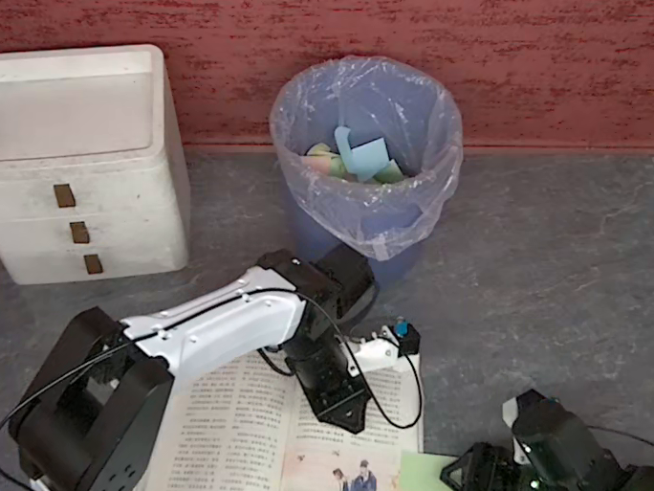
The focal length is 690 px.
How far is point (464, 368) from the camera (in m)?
0.968
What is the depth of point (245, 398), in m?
0.901
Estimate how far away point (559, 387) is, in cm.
95.1
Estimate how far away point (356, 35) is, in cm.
108.5
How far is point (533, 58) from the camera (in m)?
1.110
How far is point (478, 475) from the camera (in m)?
0.758
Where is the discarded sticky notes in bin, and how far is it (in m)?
(366, 159), 1.031 m
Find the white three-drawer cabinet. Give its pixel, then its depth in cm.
(73, 158), 87.9 cm
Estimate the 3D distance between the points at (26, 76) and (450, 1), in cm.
62.4
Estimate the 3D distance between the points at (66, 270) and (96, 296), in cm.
5.7
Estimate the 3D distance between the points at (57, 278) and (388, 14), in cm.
63.5
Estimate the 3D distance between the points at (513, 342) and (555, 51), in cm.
46.9
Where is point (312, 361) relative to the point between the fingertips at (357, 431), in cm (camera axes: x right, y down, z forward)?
-5.4, -10.5, -9.5
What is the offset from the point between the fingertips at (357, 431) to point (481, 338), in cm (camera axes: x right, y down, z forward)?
18.9, -8.5, 15.8
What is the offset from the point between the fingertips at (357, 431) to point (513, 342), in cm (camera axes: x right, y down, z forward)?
23.5, -7.9, 15.6
